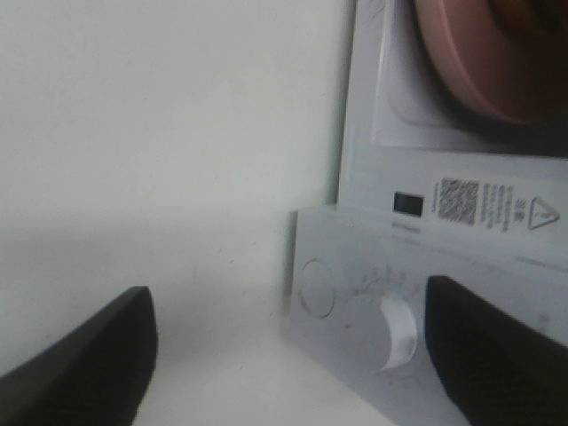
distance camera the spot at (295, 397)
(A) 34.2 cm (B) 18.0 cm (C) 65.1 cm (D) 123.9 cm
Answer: (A) 34.2 cm
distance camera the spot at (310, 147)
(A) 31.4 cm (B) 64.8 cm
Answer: (A) 31.4 cm
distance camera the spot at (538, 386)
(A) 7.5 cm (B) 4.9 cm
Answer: (A) 7.5 cm
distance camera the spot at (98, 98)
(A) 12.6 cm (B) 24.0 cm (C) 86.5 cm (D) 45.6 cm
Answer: (B) 24.0 cm
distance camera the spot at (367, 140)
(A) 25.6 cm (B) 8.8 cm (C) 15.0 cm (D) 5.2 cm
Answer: (A) 25.6 cm
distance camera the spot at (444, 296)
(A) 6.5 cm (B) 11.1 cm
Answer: (B) 11.1 cm
